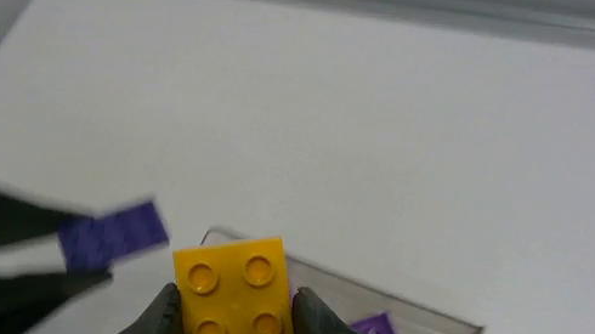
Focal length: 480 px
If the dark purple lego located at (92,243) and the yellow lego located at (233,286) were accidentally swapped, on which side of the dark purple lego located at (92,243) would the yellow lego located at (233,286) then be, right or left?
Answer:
Left
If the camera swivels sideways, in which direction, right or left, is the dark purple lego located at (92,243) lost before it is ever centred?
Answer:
Right
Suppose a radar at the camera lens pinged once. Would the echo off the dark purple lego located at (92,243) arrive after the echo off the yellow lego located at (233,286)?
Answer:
Yes
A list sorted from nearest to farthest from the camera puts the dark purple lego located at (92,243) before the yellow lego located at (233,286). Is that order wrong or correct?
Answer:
Wrong
